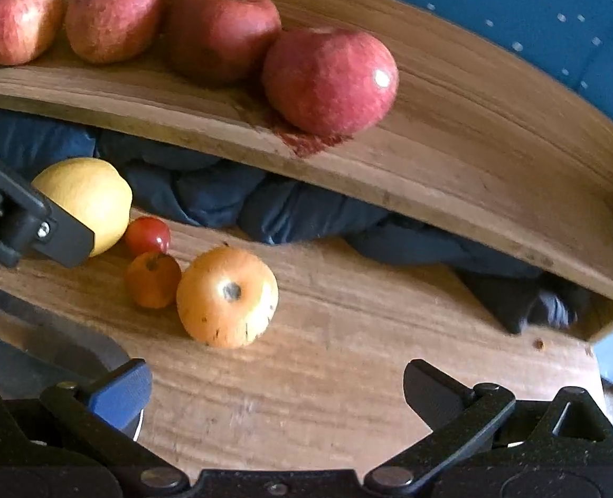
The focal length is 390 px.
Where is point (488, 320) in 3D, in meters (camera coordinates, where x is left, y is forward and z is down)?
(-0.126, 0.251, 0.047)

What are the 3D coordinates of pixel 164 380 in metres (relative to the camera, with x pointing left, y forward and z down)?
(0.067, 0.173, 0.062)

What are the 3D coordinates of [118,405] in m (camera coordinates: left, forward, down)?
(0.051, 0.093, 0.042)

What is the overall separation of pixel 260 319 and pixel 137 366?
0.241 ft

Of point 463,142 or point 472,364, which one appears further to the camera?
point 463,142

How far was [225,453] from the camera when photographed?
0.523ft

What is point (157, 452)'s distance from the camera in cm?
15.0

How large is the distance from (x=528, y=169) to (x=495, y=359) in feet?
0.456

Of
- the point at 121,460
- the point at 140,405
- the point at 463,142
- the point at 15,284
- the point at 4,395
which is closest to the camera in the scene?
the point at 121,460

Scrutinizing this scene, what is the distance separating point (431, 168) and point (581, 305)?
0.164 metres

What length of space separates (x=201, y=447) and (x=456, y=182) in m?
0.194

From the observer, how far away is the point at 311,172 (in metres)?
0.197

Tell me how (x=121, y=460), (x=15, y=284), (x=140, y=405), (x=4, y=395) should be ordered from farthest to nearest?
1. (x=15, y=284)
2. (x=4, y=395)
3. (x=140, y=405)
4. (x=121, y=460)

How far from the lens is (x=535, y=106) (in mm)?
243

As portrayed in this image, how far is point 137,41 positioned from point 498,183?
237 millimetres

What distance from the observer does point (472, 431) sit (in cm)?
7.0

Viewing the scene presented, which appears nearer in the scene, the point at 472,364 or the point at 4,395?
the point at 4,395

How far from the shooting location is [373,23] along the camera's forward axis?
225 mm

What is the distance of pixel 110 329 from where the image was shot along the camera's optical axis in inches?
7.07

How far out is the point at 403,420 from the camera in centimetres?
19.2

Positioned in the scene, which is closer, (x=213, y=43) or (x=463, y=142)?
(x=213, y=43)

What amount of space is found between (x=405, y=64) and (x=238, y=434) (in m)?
0.243

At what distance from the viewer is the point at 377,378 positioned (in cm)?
20.4
